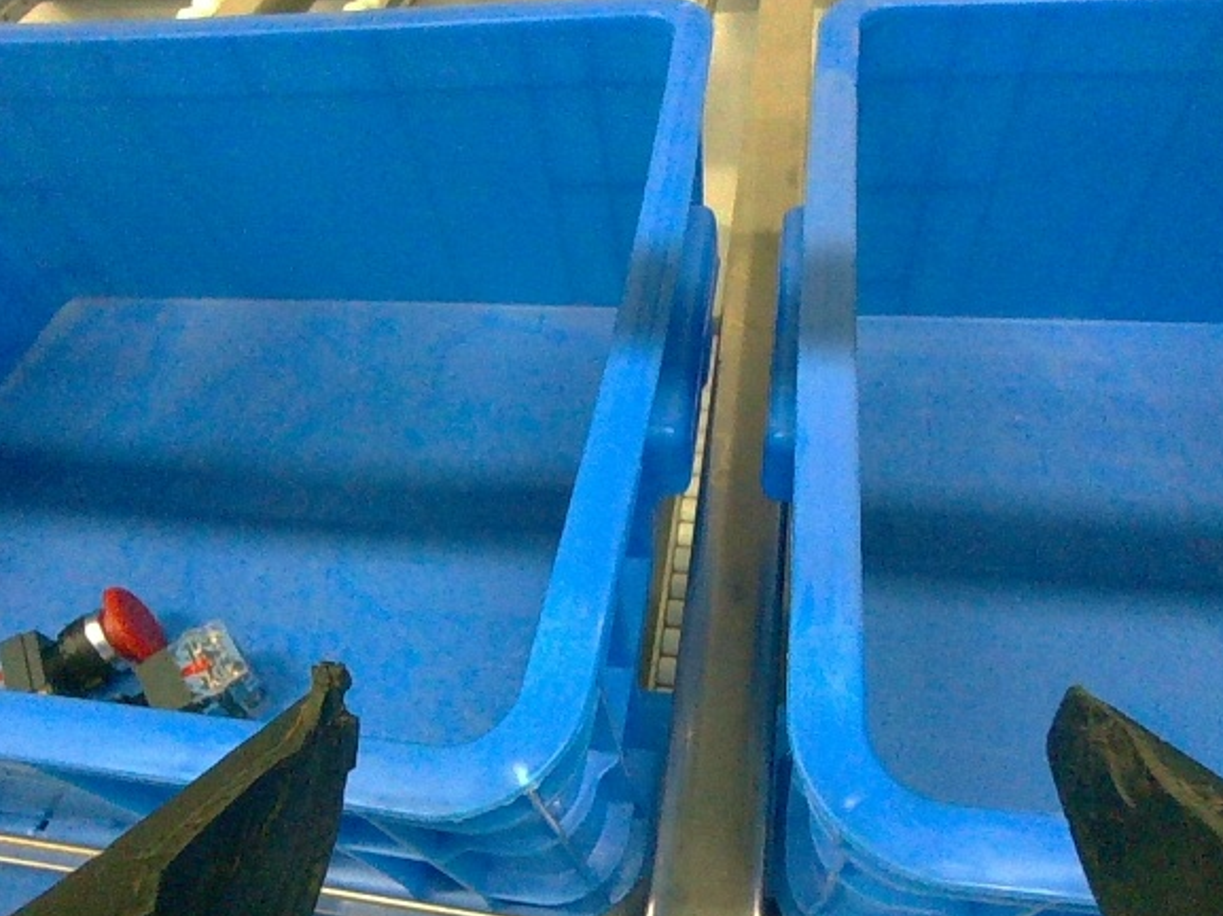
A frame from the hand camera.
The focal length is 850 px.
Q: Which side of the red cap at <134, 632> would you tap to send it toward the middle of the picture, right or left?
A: left
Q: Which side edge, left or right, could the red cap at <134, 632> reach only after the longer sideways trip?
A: right
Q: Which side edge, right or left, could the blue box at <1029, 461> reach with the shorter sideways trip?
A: right
